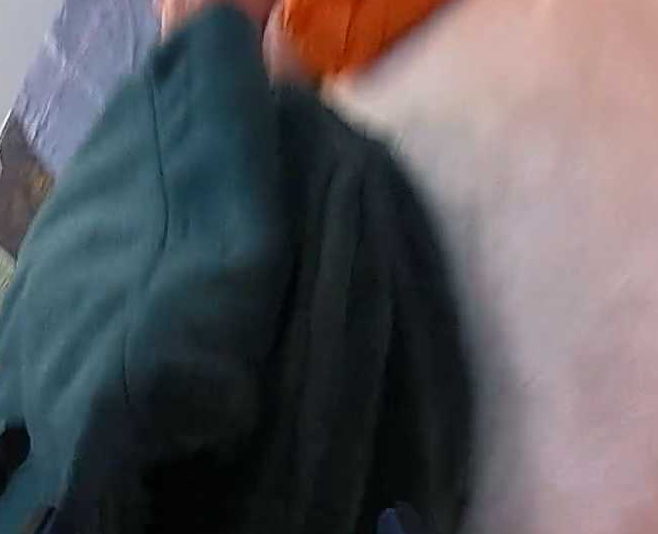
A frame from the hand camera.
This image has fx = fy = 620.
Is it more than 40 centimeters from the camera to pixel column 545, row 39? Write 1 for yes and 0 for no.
0
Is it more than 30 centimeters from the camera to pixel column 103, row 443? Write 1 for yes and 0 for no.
0
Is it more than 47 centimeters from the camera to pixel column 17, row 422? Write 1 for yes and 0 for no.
0
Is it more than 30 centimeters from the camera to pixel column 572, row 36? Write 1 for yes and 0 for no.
0
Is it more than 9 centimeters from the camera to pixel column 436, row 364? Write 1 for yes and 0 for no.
1
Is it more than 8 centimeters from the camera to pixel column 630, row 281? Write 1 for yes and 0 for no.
1
